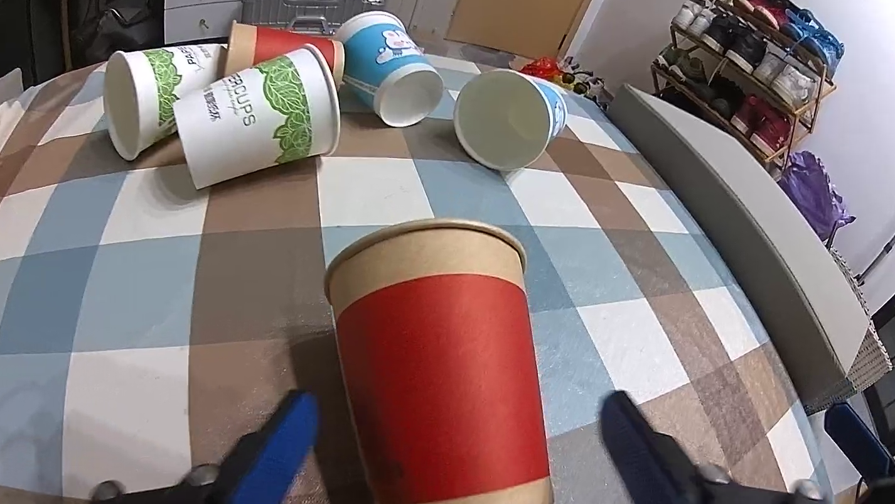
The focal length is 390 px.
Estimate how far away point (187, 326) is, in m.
0.130
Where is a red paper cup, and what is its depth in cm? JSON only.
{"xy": [427, 300], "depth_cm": 10.1}
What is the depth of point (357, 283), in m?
0.107
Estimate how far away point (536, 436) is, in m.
0.100
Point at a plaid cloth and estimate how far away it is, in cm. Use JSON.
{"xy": [135, 317], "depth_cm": 12.2}
